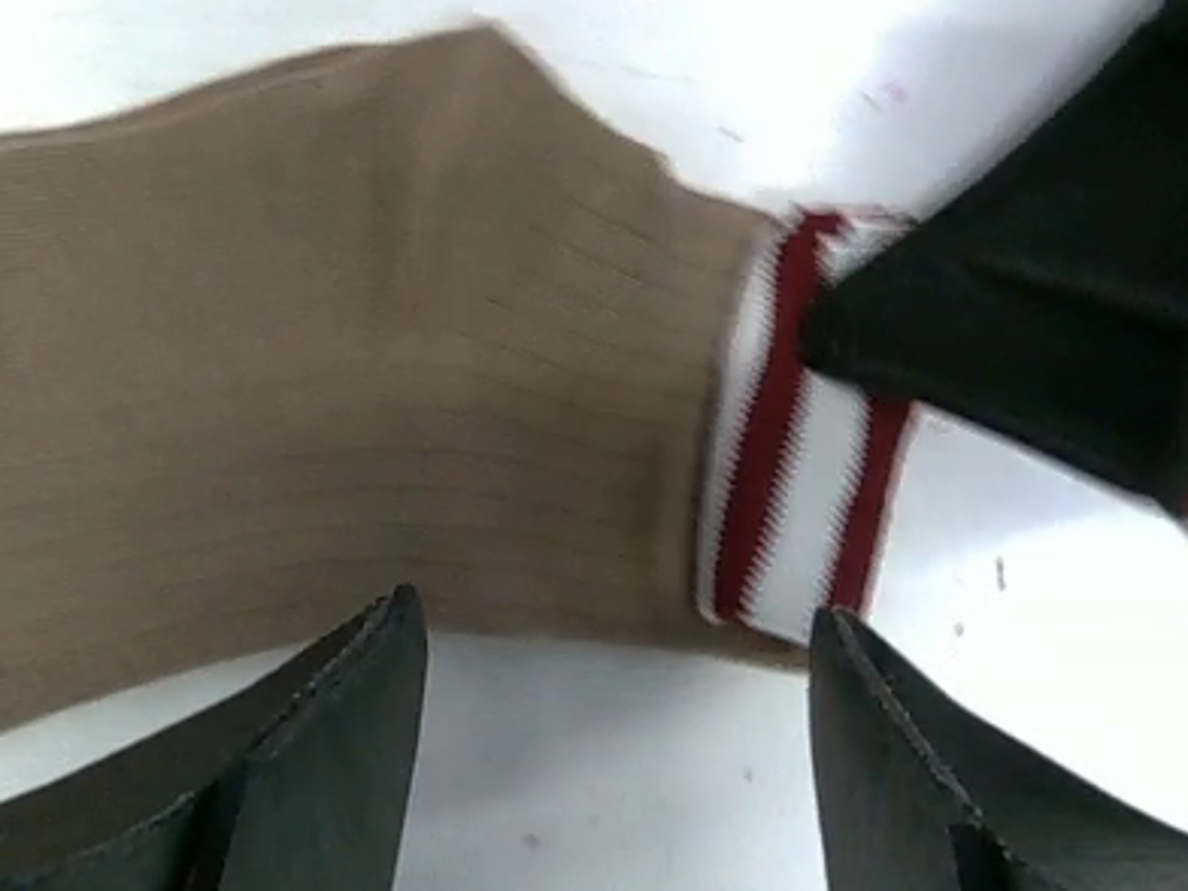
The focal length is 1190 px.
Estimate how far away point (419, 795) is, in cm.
19.6
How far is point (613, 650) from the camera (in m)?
0.213
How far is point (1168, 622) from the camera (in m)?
0.288
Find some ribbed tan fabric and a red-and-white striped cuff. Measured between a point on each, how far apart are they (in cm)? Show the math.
Ribbed tan fabric: pixel (77, 413), depth ≈ 16.8 cm
Red-and-white striped cuff: pixel (804, 453), depth ≈ 20.9 cm
Offset in the image plane ≈ 10.8 cm
Depth offset = 20.9 − 16.8 = 4.1 cm
Total distance = √(offset in the image plane² + depth offset²) = √(10.8² + 4.1²) = 11.6 cm
